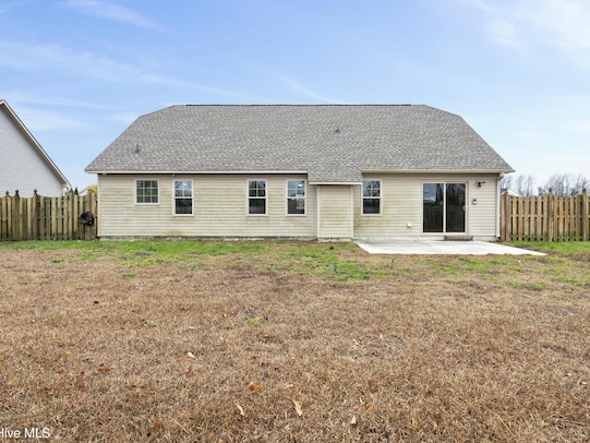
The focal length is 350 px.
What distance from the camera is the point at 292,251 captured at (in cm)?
1082

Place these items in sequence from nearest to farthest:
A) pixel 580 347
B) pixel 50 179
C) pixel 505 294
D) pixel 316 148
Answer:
pixel 580 347 < pixel 505 294 < pixel 316 148 < pixel 50 179

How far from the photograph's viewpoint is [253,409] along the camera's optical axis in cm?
233

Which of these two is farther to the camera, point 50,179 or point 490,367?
point 50,179

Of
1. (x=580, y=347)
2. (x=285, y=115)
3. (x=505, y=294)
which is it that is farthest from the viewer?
(x=285, y=115)

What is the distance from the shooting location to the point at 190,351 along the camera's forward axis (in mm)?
3299

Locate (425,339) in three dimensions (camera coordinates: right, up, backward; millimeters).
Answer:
(1357, -1226, -3571)

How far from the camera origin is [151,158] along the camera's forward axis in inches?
583

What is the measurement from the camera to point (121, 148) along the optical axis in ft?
50.5

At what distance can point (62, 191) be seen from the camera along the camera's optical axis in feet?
87.9

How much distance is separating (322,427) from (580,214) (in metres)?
16.0

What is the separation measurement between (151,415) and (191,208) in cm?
1288

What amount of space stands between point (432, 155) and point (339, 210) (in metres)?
4.71

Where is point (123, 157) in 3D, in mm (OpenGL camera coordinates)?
(-7264, 2713, -14827)

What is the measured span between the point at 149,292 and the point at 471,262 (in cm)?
741

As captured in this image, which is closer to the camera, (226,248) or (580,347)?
(580,347)

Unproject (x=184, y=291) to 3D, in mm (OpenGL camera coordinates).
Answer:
(-1784, -1138, -5648)

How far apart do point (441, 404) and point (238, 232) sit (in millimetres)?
12632

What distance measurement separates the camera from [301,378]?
2.76m

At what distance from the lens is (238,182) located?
14.5 meters

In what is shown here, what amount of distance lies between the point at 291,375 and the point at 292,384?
0.15 meters

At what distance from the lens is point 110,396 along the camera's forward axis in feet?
8.18

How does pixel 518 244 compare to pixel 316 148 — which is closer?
pixel 518 244
